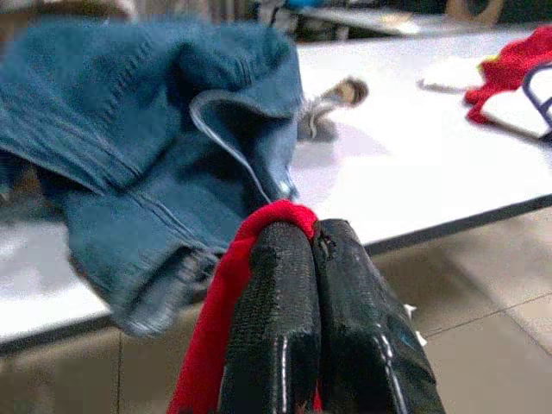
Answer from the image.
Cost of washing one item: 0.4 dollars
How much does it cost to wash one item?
0.4 dollars
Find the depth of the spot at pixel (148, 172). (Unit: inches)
10.8 inches.
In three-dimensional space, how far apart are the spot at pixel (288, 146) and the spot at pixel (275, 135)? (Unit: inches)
0.5 inches.
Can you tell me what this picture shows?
A black and red gripper points toward a white table with a crumpled blue denim item on it and some red items off to the right.
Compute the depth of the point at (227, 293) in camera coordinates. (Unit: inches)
3.6 inches.
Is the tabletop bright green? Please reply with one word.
No
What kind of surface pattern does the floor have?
Square tiles with thin lines
